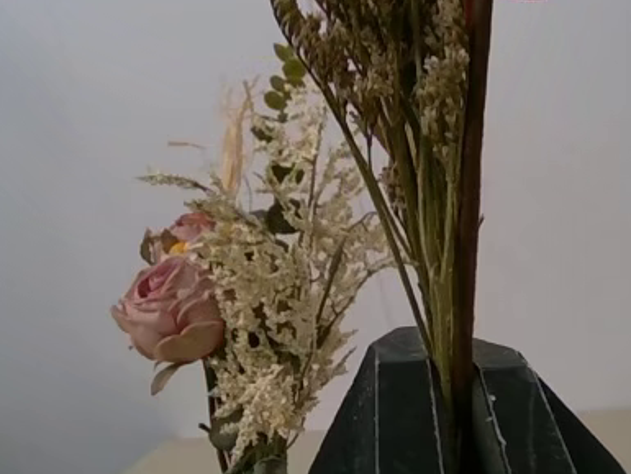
distance from camera to the surface at (574,466):
2.4 in.
stems position in the image:
(463,276)
depth reading for the surface at (353,432):
2.7 in.
